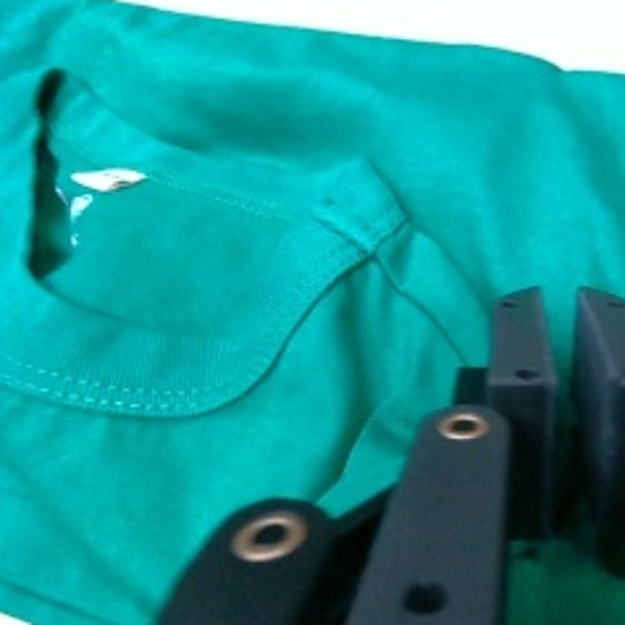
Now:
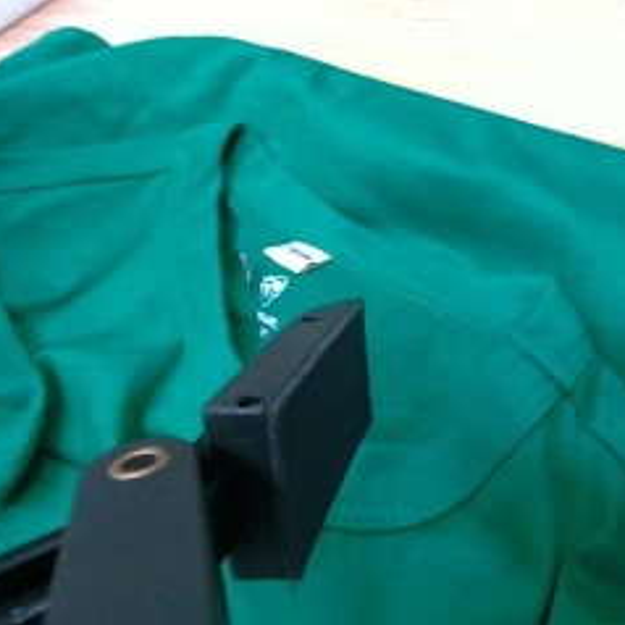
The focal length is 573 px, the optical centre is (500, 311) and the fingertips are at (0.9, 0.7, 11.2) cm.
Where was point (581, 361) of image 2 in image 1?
[387, 226]
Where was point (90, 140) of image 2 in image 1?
out of view
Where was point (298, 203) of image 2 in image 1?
[121, 138]
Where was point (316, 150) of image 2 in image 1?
[136, 85]
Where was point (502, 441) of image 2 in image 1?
[301, 307]
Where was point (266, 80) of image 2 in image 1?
[83, 25]
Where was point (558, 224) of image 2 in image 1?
[363, 104]
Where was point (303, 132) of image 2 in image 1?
[123, 70]
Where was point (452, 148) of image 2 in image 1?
[266, 57]
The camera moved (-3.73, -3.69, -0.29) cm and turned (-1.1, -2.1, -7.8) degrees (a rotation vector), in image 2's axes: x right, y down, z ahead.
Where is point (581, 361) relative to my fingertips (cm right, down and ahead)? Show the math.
Same point in image 1: (387, 226)
Lens distortion: small
Corrected for the turn = (387, 226) rotated by (1.1, 2.1, 7.8) degrees = (422, 202)
Parallax in x = 422 - 581 = -159 px
Pixels from centre = 422 - 500 = -78 px
Depth = (focal length * move right - pixels from centre * move ahead) / parallax = (573 * (-3.73) - (-78) * (-0.29)) / (-159) = (-2137.29 - 22.62) / (-159) = -2159.91 / (-159) = 13.6 cm
Right of the camera = (x - centre x) * depth / focal length = (581 - 500) * 13.6 / 573 = 1.9 cm
Down from the camera = (y - centre y) * depth / focal length = (361 - 311) * 13.6 / 573 = 1.2 cm
Offset = (right, down, depth) - fingertips = (1.9, 1.2, 13.6) - (0.9, 0.7, 11.2) = (1.0, 0.5, 2.4) cm
Between the fingers? no
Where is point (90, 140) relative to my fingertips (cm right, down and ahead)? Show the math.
Same point in image 1: out of view, so can't triangulate
Depth ≈ 19.2 cm
Right of the camera ≈ -13.9 cm
Down from the camera ≈ -5.8 cm
Offset = (right, down, depth) - fingertips = (-13.9, -5.8, 19.2) - (0.9, 0.7, 11.2) = (-14.8, -6.5, 8.0) cm
Between the fingers? no
